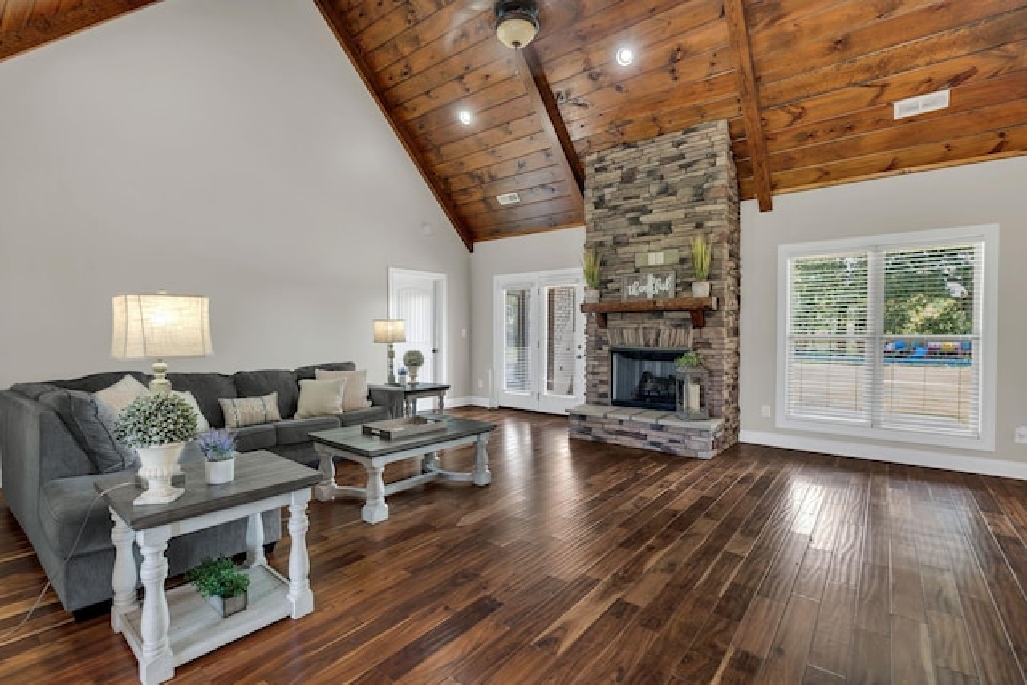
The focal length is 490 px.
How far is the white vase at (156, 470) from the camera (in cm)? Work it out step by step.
Endpoints: (159, 445), (159, 504)
True size ≈ 22.2 cm
Size in pixels = 504 - 445 = 59 px
Depth = focal length · true size / size in pixels = 490 · 22.2 / 59 = 184.4 cm
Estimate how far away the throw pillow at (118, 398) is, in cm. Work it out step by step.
Endpoints: (103, 406), (138, 379)
True size ≈ 30.4 cm
Size in pixels = √((138 - 103)² + (406 - 379)²) = 44 px
Depth = focal length · true size / size in pixels = 490 · 30.4 / 44 = 338.5 cm
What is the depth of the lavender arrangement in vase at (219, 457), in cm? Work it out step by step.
Endpoints: (216, 428), (216, 485)
True size ≈ 23.7 cm
Size in pixels = 485 - 428 = 57 px
Depth = focal length · true size / size in pixels = 490 · 23.7 / 57 = 203.7 cm
